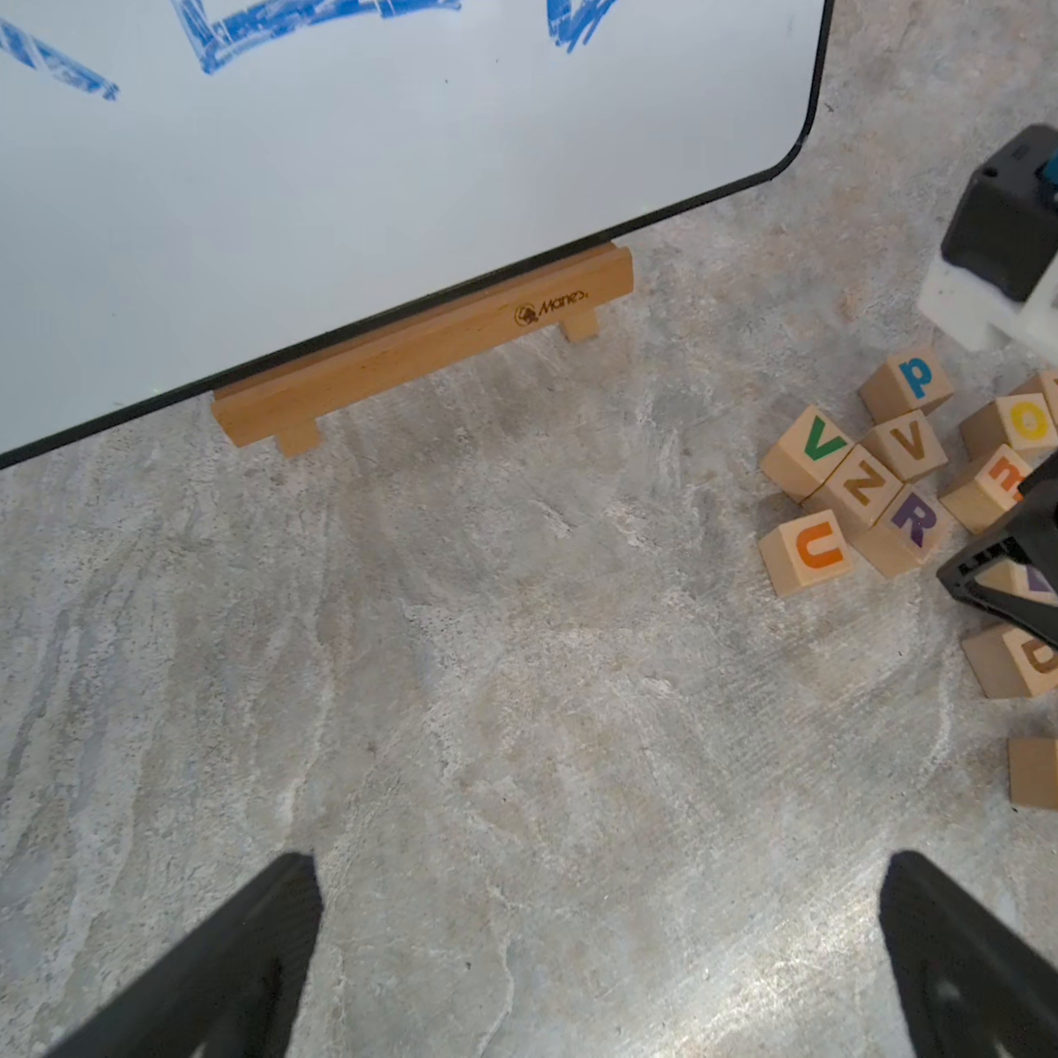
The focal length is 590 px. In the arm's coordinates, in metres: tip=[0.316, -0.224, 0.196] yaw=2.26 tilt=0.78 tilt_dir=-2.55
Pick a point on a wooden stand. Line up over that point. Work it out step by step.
Wooden stand: pixel (426, 359)
Going straight down, the gripper lands at: (564, 787)
Offset right in the image ≈ -0.066 m
Offset up in the image ≈ 0.170 m
Image right, in the arm's axes = (cos(yaw), sin(yaw)) = (cos(2.26), sin(2.26)) = (-0.636, 0.772)
Image up, in the arm's axes = (-sin(yaw), cos(yaw)) = (-0.772, -0.636)
Move = offset right · image right + offset up · image up = -0.066 · (-0.636, 0.772) + 0.170 · (-0.772, -0.636) = (-0.089, -0.159) m
New position = tip + move = (0.316, -0.224) + (-0.089, -0.159) = (0.227, -0.383) m
Distance to move = √((-0.089)² + (-0.159)²) = 0.182 m
Lined up before moving (within 0.02 m)? 0.182 ≥ 0.02, so no
